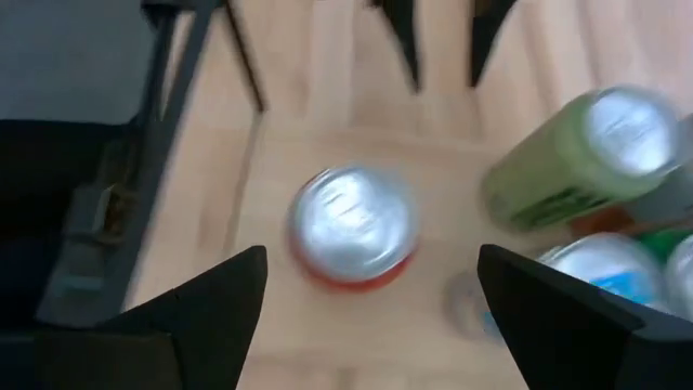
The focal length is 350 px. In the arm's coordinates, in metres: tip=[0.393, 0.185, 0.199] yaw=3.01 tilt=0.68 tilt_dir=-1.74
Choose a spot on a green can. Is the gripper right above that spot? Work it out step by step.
Green can: at (598, 157)
Spot straight below the gripper: (362, 276)
Error right in the image ≈ 0.130 m
Error up in the image ≈ 0.065 m
Image right, in the arm's axes = (cos(yaw), sin(yaw)) = (cos(3.01), sin(3.01)) = (-0.991, 0.131)
Image up, in the arm's axes = (-sin(yaw), cos(yaw)) = (-0.131, -0.991)
Move = error right × image right + error up × image up = 0.130 × (-0.991, 0.131) + 0.065 × (-0.131, -0.991) = (-0.137, -0.047) m
New position = tip + move = (0.393, 0.185) + (-0.137, -0.047) = (0.256, 0.138) m
Distance to move = √((-0.137)² + (-0.047)²) = 0.145 m
Lined up (within 0.02 m)? 0.145 ≥ 0.02, so no
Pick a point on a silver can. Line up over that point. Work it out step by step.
Silver can: at (352, 216)
Spot straight below the gripper: (362, 276)
Error right in the image ≈ -0.006 m
Error up in the image ≈ 0.028 m
Image right, in the arm's axes = (cos(yaw), sin(yaw)) = (cos(3.01), sin(3.01)) = (-0.991, 0.131)
Image up, in the arm's axes = (-sin(yaw), cos(yaw)) = (-0.131, -0.991)
Move = error right × image right + error up × image up = -0.006 × (-0.991, 0.131) + 0.028 × (-0.131, -0.991) = (0.002, -0.029) m
New position = tip + move = (0.393, 0.185) + (0.002, -0.029) = (0.395, 0.156) m
Distance to move = √(0.002² + (-0.029)²) = 0.029 m
Lined up to begin with (within 0.02 m)? 0.029 ≥ 0.02, so no
